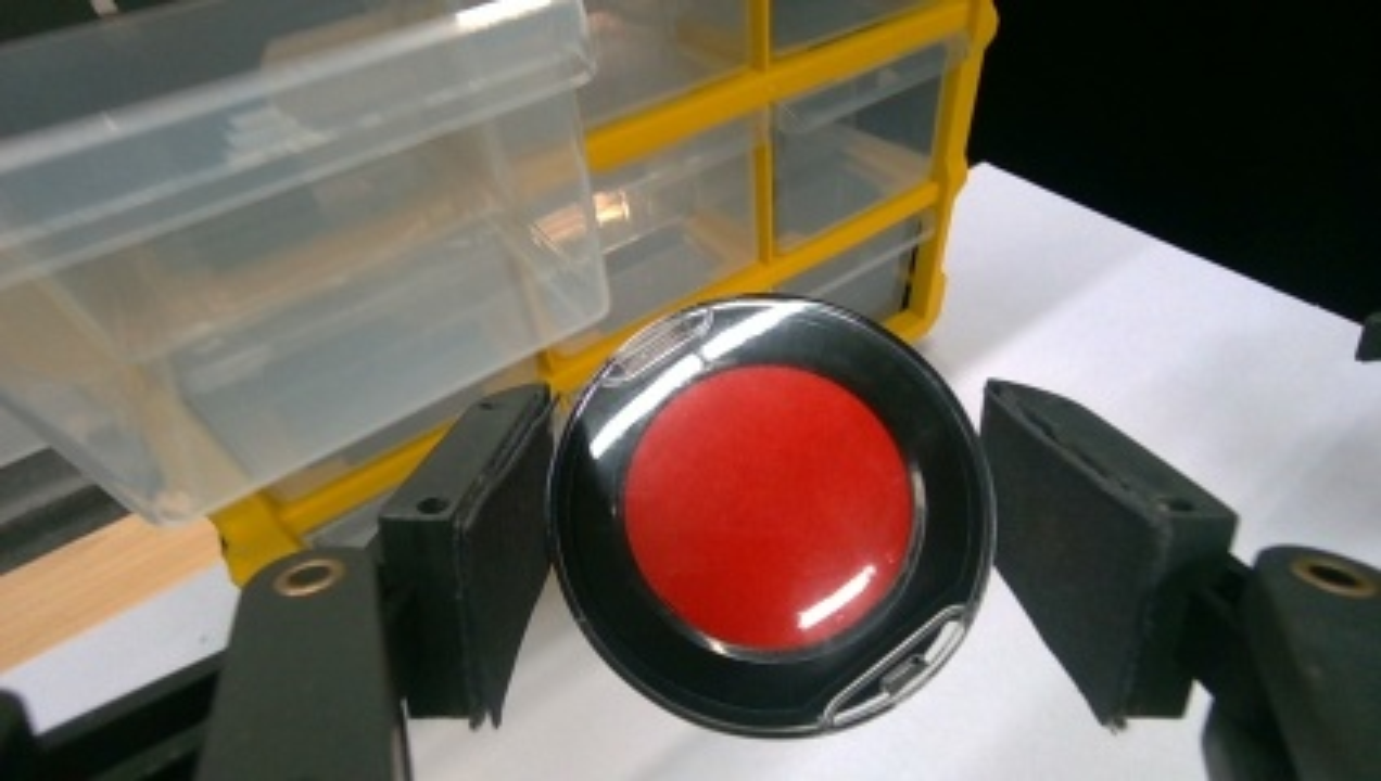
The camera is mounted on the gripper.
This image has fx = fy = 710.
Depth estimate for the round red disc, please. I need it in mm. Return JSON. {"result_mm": 79}
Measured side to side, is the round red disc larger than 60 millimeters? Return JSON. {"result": false}
